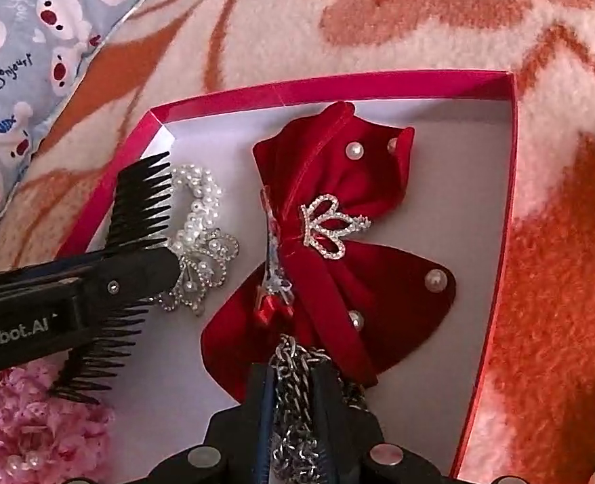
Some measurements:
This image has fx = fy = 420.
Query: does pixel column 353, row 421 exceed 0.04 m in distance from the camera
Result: yes
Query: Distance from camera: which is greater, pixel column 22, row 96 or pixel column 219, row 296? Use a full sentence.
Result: Looking at pixel column 22, row 96 and pixel column 219, row 296, the one further back is pixel column 22, row 96.
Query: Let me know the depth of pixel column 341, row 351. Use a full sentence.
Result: Measured from the camera, pixel column 341, row 351 is 0.126 m away.
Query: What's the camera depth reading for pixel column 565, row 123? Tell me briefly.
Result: The depth of pixel column 565, row 123 is 0.151 m.
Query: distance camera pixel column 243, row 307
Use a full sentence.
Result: Pixel column 243, row 307 lies at roughly 0.144 m from the camera.
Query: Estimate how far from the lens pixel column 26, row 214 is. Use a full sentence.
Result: The image puts pixel column 26, row 214 at a depth of 0.316 m.
